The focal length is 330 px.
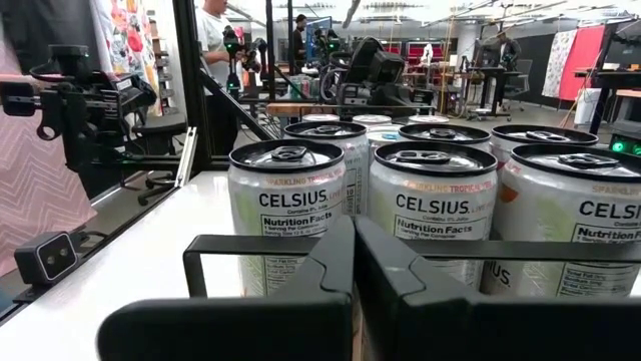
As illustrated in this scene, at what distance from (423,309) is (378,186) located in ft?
0.307

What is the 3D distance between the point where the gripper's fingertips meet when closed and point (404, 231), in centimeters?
4.3

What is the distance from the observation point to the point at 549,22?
4.679m

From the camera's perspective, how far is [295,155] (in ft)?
0.511

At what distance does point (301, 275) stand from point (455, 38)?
18.641 feet

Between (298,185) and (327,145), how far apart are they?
0.045m

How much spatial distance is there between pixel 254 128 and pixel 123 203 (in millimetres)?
2737

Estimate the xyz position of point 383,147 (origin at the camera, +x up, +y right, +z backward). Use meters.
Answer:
(0.017, 0.033, -0.163)

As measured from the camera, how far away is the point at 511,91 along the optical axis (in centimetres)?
510.2

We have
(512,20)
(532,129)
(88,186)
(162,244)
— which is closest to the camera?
(532,129)

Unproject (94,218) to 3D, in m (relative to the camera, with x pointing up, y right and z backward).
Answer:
(-0.305, -1.846, -2.667)

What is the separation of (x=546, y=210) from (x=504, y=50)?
5.655 metres

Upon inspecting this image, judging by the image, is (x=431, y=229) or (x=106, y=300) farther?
(x=106, y=300)

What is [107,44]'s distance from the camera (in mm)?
2795

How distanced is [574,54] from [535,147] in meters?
5.985

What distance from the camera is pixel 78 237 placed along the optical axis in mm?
441

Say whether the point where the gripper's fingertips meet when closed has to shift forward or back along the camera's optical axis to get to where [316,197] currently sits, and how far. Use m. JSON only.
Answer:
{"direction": "forward", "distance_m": 0.028}

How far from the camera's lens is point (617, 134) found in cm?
305.2

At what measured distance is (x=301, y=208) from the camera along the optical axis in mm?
136

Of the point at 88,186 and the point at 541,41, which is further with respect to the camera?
the point at 541,41

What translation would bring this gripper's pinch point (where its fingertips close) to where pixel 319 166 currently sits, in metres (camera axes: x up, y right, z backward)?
(0.025, -0.009, -0.031)

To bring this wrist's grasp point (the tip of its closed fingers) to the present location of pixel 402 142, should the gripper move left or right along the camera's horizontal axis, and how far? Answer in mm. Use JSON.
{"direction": "right", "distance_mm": 34}

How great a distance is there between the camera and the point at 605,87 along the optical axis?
346.8cm

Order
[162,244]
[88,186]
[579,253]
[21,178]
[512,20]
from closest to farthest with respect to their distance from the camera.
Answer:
[579,253] → [162,244] → [21,178] → [88,186] → [512,20]

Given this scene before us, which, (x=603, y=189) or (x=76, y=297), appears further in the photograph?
(x=76, y=297)

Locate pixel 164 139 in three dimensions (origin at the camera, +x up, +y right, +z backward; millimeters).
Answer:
(361, -1334, -2826)

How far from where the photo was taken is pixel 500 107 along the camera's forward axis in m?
5.307
